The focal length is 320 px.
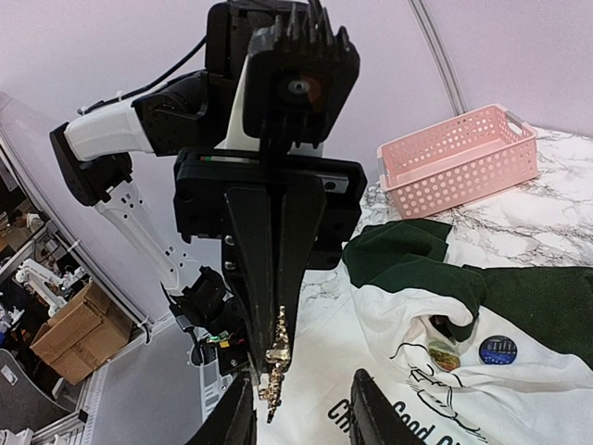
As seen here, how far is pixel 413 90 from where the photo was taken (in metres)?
0.73

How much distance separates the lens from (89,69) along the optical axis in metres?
0.51

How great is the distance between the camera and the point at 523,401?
0.698ft

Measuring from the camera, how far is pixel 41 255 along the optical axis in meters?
0.74

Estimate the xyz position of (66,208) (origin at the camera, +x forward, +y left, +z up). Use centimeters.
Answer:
(59.0, 53.0, 3.0)

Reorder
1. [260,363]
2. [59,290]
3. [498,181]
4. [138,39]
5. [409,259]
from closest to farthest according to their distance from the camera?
[260,363]
[409,259]
[498,181]
[138,39]
[59,290]

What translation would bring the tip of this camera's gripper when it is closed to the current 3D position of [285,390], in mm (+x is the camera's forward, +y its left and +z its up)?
(293, 17, -176)

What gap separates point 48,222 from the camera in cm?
57.2

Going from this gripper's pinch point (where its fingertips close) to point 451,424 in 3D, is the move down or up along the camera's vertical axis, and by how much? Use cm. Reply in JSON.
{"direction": "down", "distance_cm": 14.7}

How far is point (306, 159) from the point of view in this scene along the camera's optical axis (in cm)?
16.2

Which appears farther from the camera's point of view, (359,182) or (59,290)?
(59,290)

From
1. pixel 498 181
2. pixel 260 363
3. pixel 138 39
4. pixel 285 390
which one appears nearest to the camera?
pixel 260 363

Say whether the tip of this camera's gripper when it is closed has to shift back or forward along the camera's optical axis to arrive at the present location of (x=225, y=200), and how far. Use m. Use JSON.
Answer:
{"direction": "forward", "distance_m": 0.043}

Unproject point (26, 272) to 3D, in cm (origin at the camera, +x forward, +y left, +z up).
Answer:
(92.0, 107.5, -20.1)

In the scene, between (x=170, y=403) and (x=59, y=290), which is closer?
(x=170, y=403)

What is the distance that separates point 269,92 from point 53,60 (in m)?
0.71

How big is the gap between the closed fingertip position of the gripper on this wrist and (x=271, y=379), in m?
0.01

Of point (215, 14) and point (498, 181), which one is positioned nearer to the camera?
point (215, 14)

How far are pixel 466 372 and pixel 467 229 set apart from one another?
0.852 feet

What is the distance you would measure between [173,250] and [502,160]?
548 millimetres

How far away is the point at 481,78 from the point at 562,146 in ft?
0.91

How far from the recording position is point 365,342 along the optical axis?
388 millimetres

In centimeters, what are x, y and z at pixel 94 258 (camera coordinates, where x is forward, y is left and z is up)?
(64.8, 48.9, -8.8)

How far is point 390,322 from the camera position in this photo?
1.041ft

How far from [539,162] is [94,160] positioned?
735 millimetres

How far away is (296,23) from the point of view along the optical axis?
0.08 m

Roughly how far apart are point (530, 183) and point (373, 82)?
0.43 meters
